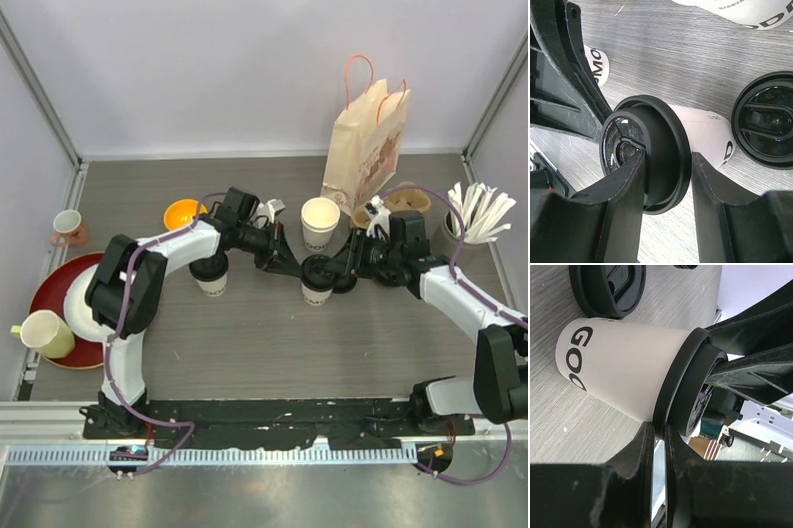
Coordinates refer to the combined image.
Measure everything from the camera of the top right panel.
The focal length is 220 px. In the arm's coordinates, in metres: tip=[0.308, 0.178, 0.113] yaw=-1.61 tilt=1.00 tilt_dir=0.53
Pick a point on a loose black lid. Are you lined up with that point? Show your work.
Loose black lid: at (785, 119)
Spot straight below the gripper: (729, 142)
Gap right in the picture ≈ 0.054 m
Gap up in the picture ≈ 0.026 m
Picture right, in the arm's axes = (cos(yaw), sin(yaw)) = (cos(-1.61), sin(-1.61)) = (-0.039, -0.999)
Picture up, in the arm's axes = (-sin(yaw), cos(yaw)) = (0.999, -0.039)
Move = gap right × picture right + gap up × picture up = 0.054 × (-0.039, -0.999) + 0.026 × (0.999, -0.039) = (0.024, -0.055) m
New position = tip + move = (0.308, 0.178) + (0.024, -0.055) = (0.332, 0.123) m
Length of the move = √(0.024² + (-0.055)²) = 0.060 m
Lined up (within 0.02 m)? 0.060 ≥ 0.02, so no
